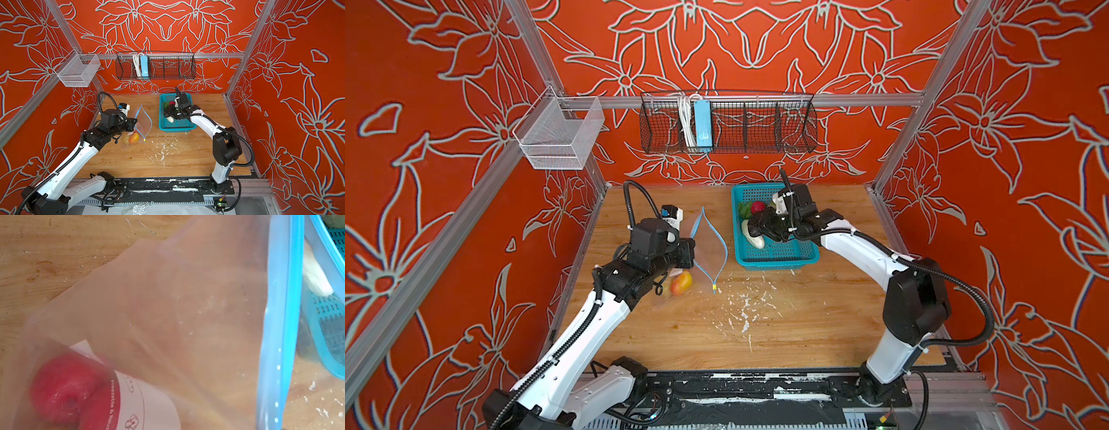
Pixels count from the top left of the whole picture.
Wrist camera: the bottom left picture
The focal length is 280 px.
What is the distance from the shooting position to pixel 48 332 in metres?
0.364

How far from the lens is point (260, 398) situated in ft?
0.295

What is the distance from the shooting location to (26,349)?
35.7 cm

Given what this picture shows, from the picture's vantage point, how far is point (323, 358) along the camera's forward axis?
0.251 m

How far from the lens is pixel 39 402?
1.021ft

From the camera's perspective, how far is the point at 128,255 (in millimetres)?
397

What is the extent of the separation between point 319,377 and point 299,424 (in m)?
0.064

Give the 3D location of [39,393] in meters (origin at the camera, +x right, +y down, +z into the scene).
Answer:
(-0.108, 0.056, 0.314)

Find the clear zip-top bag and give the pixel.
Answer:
[193,313]

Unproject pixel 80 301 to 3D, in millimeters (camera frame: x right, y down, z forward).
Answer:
(-97, -25, 376)

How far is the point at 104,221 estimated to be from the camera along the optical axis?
413mm

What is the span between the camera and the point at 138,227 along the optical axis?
41.2 cm
